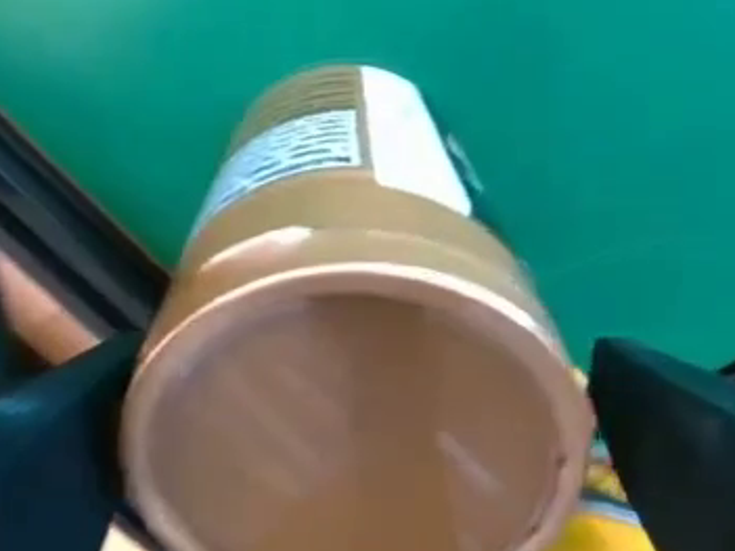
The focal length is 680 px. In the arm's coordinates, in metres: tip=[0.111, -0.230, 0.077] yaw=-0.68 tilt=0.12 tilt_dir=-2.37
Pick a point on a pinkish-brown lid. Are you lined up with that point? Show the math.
Pinkish-brown lid: pixel (357, 428)
Spot straight below the gripper: (349, 364)
Offset right in the image ≈ 0.000 m
Offset up in the image ≈ 0.006 m (as if seen from straight overhead; perspective puts the point's pixel below the landing spot)
Image right, in the arm's axes = (cos(yaw), sin(yaw)) = (cos(-0.68), sin(-0.68)) = (0.778, -0.629)
Image up, in the arm's axes = (-sin(yaw), cos(yaw)) = (0.629, 0.778)
Move = offset right × image right + offset up × image up = 0.000 × (0.778, -0.629) + 0.006 × (0.629, 0.778) = (0.004, 0.005) m
Goal = tip + move = (0.111, -0.230) + (0.004, 0.005) = (0.115, -0.225) m
Length of the move = √(0.004² + 0.005²) = 0.006 m
Lined up (within 0.02 m)? 0.006 < 0.02, so yes
